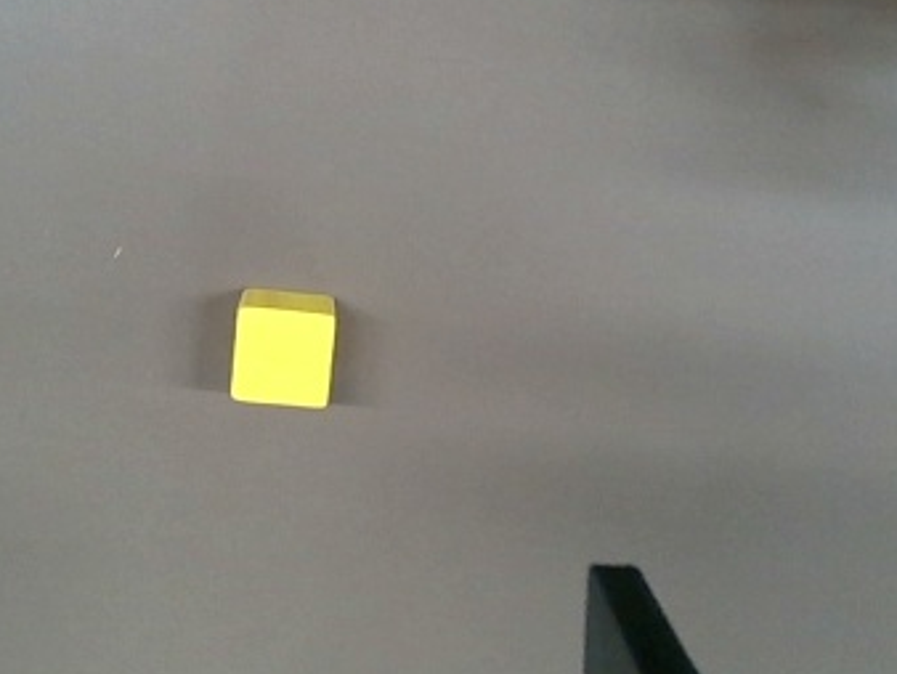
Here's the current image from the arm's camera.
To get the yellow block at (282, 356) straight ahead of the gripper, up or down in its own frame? Down.
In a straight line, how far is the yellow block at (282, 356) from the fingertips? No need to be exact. About 36 centimeters.
